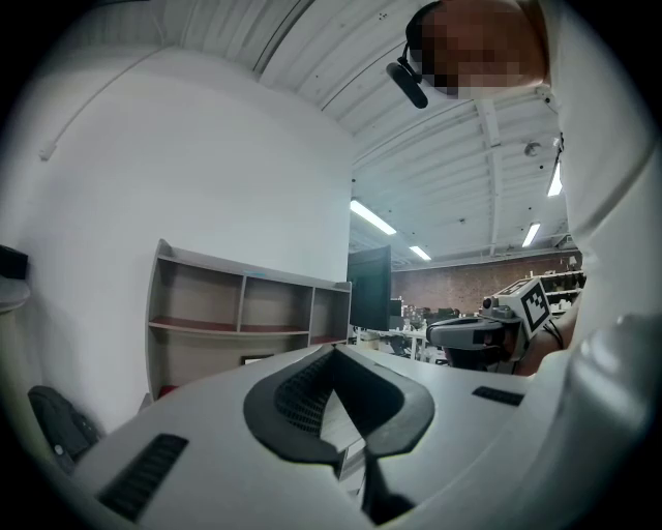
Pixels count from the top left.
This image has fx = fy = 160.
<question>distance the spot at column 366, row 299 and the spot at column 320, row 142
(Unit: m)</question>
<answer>Roughly 1.369 m.</answer>
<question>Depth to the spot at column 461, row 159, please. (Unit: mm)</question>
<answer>Roughly 1374 mm.</answer>
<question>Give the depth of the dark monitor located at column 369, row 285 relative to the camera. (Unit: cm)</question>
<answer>Roughly 132.6 cm.</answer>
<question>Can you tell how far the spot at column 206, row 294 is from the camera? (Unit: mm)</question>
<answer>Roughly 528 mm.</answer>
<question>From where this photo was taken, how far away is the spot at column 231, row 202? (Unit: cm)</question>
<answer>Roughly 62.8 cm.</answer>
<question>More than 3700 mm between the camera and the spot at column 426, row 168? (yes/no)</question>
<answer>No.</answer>
